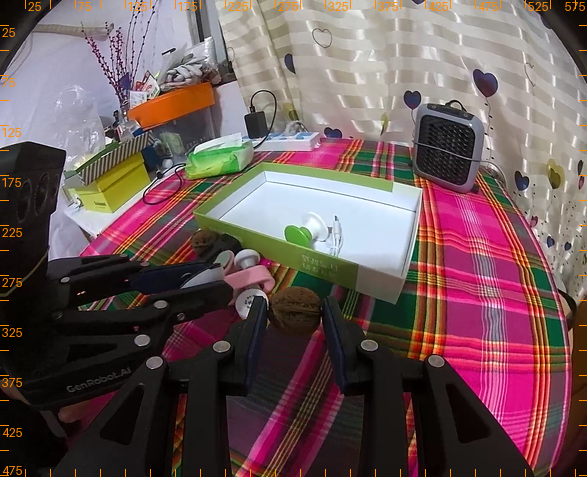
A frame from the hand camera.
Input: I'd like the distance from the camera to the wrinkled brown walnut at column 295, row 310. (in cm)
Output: 11.1 centimeters
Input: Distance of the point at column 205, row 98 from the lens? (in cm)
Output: 51.2 centimeters
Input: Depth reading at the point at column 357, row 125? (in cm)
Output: 47.5 centimeters
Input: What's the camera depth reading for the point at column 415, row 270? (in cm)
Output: 19.5 centimeters
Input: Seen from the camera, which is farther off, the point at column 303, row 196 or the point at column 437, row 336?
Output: the point at column 303, row 196
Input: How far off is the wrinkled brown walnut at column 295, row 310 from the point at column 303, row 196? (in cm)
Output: 22.6 centimeters
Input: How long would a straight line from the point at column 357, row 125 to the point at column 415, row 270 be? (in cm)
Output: 42.6 centimeters
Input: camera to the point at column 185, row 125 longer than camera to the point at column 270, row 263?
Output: yes
